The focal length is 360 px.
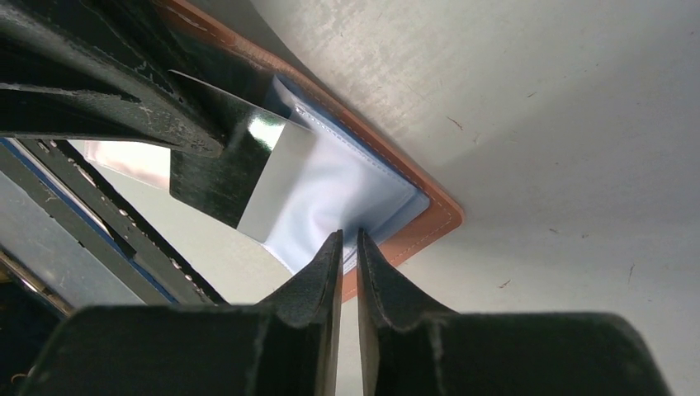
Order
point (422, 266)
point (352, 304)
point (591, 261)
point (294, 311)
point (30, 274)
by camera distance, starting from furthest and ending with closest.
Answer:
point (30, 274), point (352, 304), point (422, 266), point (591, 261), point (294, 311)

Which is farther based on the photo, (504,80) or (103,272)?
(103,272)

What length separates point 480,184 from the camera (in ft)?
0.392

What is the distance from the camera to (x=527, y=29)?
0.088 m

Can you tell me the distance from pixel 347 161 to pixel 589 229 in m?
0.082

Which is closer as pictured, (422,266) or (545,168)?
(545,168)

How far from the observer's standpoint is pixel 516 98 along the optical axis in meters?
0.099

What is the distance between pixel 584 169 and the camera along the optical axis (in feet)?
0.334

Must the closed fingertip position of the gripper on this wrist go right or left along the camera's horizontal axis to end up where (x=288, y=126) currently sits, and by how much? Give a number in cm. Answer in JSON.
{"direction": "left", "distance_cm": 2.1}

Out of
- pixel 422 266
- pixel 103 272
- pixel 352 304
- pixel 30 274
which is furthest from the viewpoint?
pixel 30 274

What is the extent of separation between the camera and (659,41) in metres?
0.079

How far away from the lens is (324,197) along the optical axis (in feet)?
0.471

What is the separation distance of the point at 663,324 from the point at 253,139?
0.520 ft

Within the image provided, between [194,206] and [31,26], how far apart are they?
4.12 inches

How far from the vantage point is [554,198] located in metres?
0.111

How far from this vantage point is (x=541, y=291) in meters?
0.135

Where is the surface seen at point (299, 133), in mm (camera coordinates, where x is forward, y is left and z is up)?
(128, 19, 23)

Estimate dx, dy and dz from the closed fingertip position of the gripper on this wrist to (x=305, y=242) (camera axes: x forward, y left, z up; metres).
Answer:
(0.017, 0.020, -0.004)

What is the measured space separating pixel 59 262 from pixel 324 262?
455 mm

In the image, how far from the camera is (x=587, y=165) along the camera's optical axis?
3.98 inches

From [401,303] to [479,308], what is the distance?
9.4cm

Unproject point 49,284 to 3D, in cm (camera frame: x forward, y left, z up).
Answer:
(50.6, 43.6, -12.4)

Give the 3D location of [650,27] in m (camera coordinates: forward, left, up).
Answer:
(0.078, -0.066, 0.038)

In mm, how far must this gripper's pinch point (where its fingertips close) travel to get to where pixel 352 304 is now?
63

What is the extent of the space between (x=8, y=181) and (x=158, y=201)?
205 mm

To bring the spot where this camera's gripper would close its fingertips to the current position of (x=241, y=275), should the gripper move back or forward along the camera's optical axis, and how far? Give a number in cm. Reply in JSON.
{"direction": "forward", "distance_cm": 8.7}

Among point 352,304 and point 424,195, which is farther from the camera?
point 352,304
